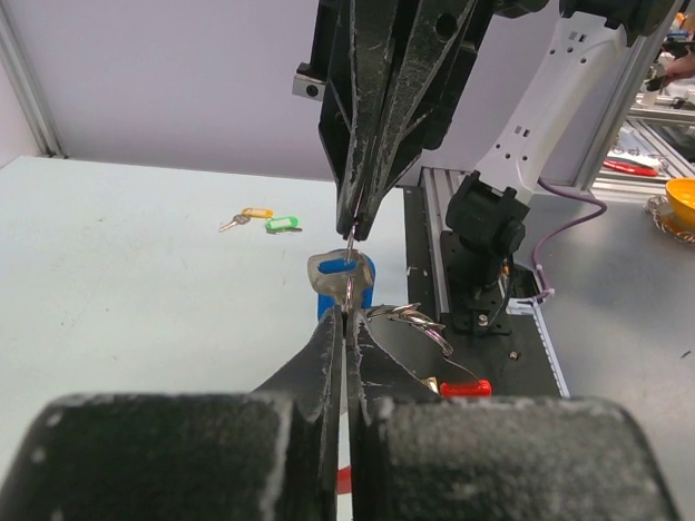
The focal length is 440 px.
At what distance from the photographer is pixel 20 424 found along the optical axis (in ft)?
1.332

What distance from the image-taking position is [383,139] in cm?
16.0

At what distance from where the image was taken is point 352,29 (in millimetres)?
160

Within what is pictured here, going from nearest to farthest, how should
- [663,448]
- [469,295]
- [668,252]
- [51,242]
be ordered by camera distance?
[663,448], [469,295], [51,242], [668,252]

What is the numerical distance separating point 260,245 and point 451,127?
41.6 centimetres

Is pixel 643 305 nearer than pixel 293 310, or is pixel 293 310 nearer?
pixel 293 310

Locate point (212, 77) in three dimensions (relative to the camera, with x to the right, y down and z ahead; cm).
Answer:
(-23.4, -31.6, 75.0)

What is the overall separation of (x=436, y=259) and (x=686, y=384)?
0.325 meters

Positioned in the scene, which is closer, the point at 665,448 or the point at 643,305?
the point at 665,448

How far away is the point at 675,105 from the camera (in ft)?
3.630

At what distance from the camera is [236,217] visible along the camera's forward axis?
26.72 inches

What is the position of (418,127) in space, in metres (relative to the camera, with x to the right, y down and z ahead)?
(0.033, -0.062, 0.202)

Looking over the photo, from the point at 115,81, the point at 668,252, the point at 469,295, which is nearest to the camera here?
the point at 469,295

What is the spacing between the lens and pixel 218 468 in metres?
0.031

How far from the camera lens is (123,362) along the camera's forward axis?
0.466 metres

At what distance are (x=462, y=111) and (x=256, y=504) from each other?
82.2cm

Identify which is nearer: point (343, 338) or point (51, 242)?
point (343, 338)

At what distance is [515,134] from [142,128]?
0.675 m

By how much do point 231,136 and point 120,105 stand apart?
0.205 metres

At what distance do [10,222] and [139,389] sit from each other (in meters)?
0.395

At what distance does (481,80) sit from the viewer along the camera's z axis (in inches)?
29.06

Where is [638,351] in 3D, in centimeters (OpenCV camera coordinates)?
(35.2, 11.0, 51.8)

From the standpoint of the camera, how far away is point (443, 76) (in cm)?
18.5
